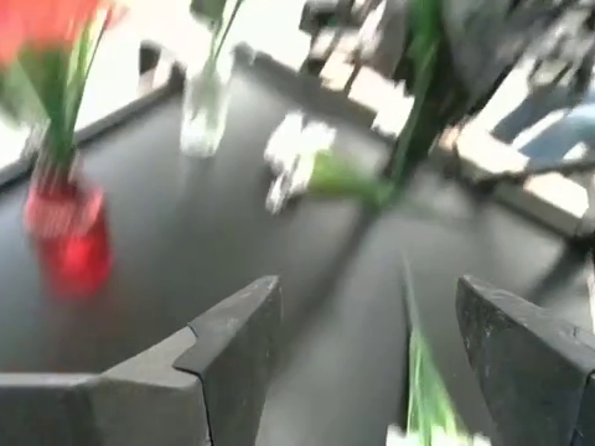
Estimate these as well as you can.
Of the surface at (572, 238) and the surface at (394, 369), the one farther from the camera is the surface at (572, 238).
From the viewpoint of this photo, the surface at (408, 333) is 450 millimeters away.
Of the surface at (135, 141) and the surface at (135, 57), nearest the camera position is the surface at (135, 141).
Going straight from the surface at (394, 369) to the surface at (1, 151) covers 489 millimeters.
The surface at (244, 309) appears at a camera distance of 83 millimeters.
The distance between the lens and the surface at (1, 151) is 472 millimeters.
